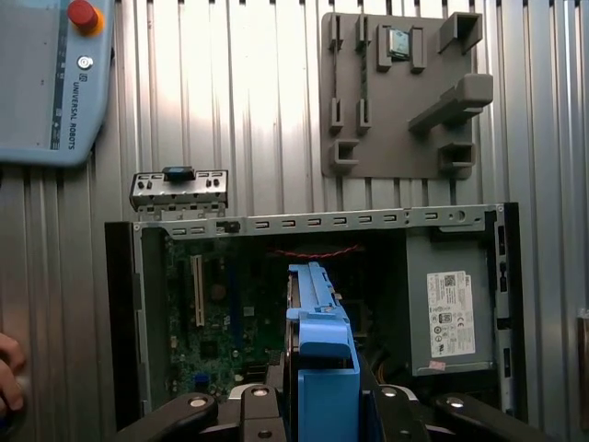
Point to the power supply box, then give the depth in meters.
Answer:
[451, 304], 0.335 meters

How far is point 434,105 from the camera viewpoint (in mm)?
416

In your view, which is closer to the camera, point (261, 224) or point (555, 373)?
point (261, 224)

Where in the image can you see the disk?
(317, 313)

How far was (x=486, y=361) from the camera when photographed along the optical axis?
337 mm

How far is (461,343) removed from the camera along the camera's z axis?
33.5cm

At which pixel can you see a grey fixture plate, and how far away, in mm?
(396, 101), 486 mm

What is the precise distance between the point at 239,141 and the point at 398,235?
0.245 meters

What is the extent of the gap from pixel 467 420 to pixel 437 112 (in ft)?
1.270

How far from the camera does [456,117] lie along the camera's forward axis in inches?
18.73

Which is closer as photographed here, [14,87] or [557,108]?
[14,87]

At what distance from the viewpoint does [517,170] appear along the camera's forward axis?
1.671ft

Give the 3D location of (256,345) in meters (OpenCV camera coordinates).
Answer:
(-0.048, 0.151, 0.459)

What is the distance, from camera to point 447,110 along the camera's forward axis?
15.80 inches

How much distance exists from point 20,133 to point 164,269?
0.231 meters

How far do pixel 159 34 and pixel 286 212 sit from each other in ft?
0.934

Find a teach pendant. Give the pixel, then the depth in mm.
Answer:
(51,83), 427 mm

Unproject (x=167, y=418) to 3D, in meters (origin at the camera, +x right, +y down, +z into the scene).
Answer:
(-0.033, 0.050, 0.093)

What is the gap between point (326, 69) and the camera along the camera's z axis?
0.480 meters

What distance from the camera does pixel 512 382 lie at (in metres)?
0.329

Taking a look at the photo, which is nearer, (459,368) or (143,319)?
(143,319)
